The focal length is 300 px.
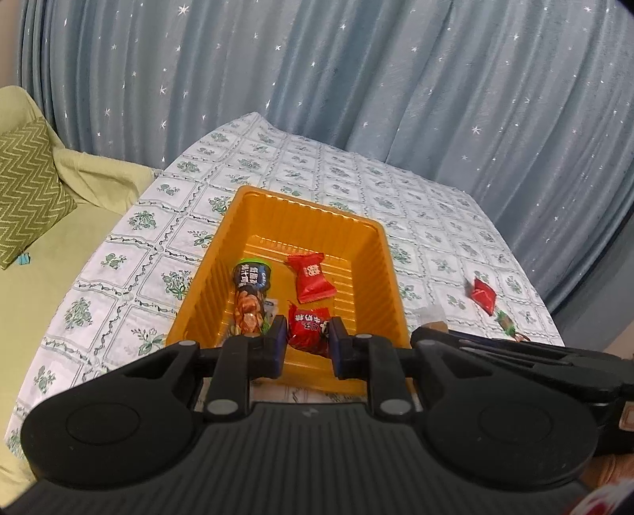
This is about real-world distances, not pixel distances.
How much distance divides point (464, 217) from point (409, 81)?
416 millimetres

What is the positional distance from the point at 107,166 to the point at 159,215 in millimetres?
650

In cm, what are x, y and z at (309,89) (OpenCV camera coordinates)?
(0.0, -47.9, 78.6)

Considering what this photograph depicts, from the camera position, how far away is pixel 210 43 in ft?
2.23

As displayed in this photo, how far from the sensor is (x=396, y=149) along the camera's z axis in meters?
0.87

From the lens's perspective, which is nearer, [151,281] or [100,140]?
[151,281]

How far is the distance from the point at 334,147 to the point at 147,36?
28.64 inches

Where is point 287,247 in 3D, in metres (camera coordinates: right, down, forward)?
(-0.031, -0.004, 0.432)

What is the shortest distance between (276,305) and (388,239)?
0.927ft

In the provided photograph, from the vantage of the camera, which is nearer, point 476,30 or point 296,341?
point 296,341

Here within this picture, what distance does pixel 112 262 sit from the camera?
0.32 meters

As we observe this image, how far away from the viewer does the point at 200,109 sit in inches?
32.07

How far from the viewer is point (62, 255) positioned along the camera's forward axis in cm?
64.5

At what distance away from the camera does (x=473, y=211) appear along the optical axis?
0.78 meters

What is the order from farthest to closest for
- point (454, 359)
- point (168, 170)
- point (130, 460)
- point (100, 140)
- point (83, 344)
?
1. point (100, 140)
2. point (168, 170)
3. point (83, 344)
4. point (454, 359)
5. point (130, 460)

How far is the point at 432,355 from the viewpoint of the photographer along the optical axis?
87 mm

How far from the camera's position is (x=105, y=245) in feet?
1.10

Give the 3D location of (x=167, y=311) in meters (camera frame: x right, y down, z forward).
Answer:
(-0.156, 0.067, 0.293)

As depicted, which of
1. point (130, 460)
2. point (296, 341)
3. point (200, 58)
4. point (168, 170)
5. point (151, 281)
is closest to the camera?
point (130, 460)

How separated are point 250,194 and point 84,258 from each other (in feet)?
2.09

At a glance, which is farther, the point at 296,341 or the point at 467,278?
the point at 467,278

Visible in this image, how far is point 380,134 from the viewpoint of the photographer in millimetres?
822

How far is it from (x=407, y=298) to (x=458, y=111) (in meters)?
0.72
